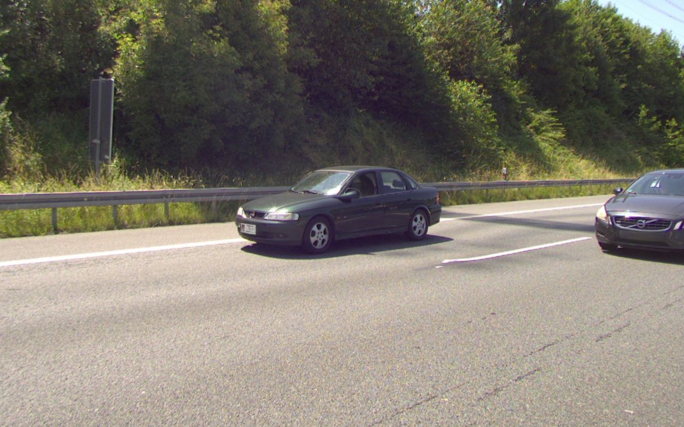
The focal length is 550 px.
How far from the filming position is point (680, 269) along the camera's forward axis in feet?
27.8

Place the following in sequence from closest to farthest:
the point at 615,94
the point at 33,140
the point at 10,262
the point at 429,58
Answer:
the point at 10,262 → the point at 33,140 → the point at 429,58 → the point at 615,94

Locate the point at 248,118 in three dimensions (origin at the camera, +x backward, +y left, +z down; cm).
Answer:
(-1830, 316, -307)

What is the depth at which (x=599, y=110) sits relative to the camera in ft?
158

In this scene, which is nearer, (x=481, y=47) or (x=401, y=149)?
(x=401, y=149)

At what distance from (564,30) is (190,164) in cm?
3817

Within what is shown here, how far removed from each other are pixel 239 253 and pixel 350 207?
2032mm

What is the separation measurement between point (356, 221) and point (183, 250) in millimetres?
2971

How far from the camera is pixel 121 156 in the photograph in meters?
16.4

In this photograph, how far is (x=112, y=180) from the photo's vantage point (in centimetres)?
1516

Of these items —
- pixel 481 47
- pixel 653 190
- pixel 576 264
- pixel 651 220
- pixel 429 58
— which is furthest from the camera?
pixel 481 47

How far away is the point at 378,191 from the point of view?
10.5 m

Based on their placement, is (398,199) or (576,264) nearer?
(576,264)

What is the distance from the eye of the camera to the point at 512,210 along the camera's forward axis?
59.2ft

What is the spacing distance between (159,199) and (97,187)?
4.74 feet

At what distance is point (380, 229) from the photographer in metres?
10.2

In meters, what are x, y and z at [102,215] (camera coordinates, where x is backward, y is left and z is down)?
(-12.15, 5.42, 0.05)

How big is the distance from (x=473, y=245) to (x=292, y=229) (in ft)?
11.3

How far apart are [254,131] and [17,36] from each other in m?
8.13

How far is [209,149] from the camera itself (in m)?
19.0

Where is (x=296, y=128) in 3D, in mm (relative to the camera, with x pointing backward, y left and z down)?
(-20273, 1704, -3019)

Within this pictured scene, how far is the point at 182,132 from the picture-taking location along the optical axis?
56.4 ft

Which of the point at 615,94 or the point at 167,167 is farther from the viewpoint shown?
the point at 615,94
